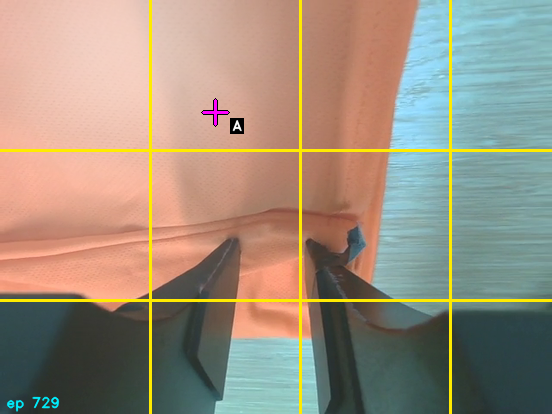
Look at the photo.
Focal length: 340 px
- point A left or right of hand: Left
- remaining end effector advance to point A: 2.0cm
